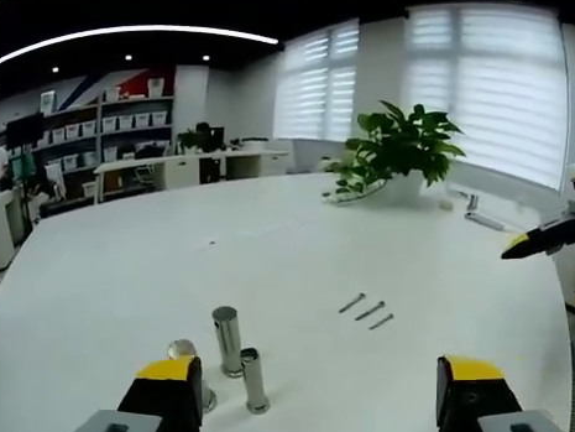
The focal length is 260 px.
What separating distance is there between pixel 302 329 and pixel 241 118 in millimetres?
5316

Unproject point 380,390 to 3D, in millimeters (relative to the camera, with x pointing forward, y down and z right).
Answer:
(175, 147, 76)

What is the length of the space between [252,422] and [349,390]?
85mm

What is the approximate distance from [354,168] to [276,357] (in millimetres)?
693

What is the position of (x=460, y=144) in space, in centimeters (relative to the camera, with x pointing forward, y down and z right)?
(198.3, -72.0, 157.0)

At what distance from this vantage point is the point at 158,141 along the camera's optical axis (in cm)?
453.7

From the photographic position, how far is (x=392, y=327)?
25.6cm

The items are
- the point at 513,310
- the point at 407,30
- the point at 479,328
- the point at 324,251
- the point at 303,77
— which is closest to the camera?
the point at 479,328

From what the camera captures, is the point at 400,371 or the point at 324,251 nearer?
the point at 400,371

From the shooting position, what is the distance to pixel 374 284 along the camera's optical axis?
348 mm

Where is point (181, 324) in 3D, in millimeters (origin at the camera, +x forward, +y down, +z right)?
(254, 116, -120)

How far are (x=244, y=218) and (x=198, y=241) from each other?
166mm

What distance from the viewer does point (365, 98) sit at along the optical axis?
2781 mm

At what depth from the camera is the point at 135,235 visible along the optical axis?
499 mm

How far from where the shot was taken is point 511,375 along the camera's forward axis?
15.5cm

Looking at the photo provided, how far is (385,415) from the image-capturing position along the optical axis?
0.493 feet

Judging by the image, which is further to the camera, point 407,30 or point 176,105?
point 176,105

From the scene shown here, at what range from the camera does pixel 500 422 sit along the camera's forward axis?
0.128 ft

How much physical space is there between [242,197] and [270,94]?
13.242ft

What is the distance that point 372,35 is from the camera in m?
2.53

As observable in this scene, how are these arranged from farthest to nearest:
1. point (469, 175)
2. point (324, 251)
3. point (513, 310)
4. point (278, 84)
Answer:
point (278, 84), point (469, 175), point (324, 251), point (513, 310)

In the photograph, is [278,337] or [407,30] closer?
[278,337]

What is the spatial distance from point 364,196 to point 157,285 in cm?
67.2
